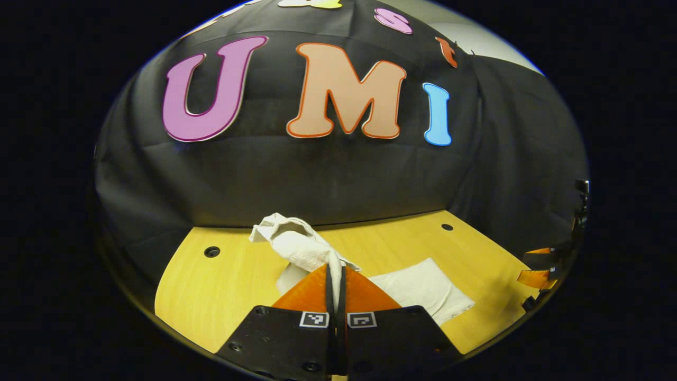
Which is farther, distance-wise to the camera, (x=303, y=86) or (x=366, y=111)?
(x=366, y=111)

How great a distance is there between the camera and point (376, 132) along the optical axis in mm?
442

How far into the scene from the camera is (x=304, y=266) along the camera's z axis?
15.1 cm

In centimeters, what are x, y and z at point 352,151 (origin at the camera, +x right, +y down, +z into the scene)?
(4.1, -13.2, 45.0)

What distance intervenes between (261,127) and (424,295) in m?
0.581

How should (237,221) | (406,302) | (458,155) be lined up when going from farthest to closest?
(458,155), (237,221), (406,302)

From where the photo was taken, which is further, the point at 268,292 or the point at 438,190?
the point at 438,190

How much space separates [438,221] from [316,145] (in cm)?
60.5

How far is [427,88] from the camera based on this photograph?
0.421 metres

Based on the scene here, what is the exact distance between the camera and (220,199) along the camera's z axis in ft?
1.315

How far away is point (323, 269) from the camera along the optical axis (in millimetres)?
125

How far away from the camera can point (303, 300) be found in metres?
0.081

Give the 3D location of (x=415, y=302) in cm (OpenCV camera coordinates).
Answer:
(16.9, 26.9, 26.9)

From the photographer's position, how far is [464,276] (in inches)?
12.96

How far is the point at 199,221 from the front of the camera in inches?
16.23

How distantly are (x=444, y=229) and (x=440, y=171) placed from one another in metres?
0.269

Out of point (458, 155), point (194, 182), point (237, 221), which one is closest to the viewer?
point (194, 182)

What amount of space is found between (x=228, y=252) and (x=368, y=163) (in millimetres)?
511

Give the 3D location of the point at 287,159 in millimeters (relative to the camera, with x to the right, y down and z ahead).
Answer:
(-126, -99, 405)

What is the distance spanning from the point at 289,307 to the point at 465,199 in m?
0.958

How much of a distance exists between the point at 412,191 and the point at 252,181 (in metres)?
0.539

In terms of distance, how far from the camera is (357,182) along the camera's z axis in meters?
0.507

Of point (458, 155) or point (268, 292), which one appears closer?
point (268, 292)
